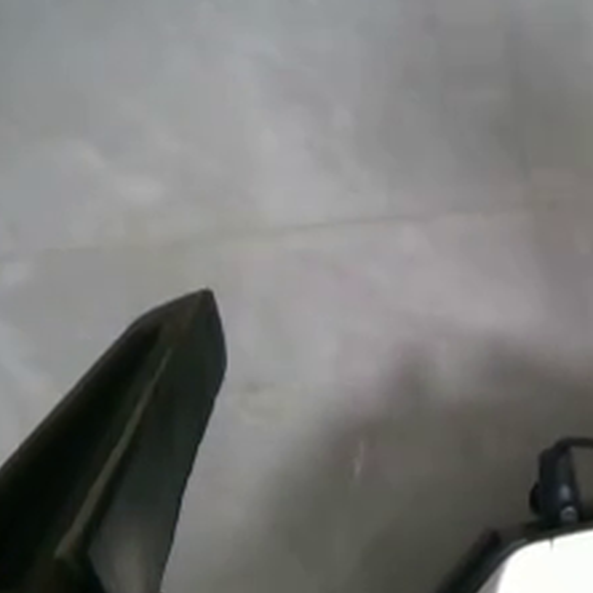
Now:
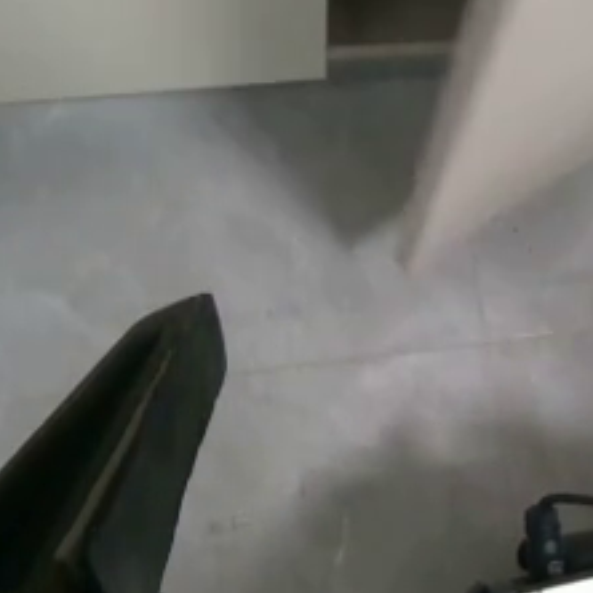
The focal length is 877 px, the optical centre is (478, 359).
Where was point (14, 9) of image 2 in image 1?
out of view
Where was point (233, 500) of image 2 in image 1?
[271, 360]
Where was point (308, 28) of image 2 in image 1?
out of view
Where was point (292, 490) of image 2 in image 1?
[331, 351]
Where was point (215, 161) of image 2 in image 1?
[250, 5]
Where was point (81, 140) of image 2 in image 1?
out of view
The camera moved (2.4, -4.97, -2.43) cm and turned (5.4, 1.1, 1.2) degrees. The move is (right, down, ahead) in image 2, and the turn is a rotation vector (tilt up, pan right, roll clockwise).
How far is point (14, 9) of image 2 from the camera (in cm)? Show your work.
Same point in image 1: out of view, so can't triangulate
Depth ~ 57.0 cm
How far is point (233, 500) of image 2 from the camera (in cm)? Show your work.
Same point in image 1: (271, 360)
Lens distortion: small
With the camera's turn undone = (271, 360) rotated by (-5.4, -1.1, -1.2) degrees = (253, 448)
Disparity in y = 448 - 500 = -52 px
Pixels from centre = 448 - 359 = 89 px
Depth = (focal length * move down - pixels from centre * move ahead) / disparity = (877 * (-4.97) - 89 * (-2.43)) / (-52) = (-4358.69 - (-216.27)) / (-52) = -4142.42 / (-52) = 79.7 cm
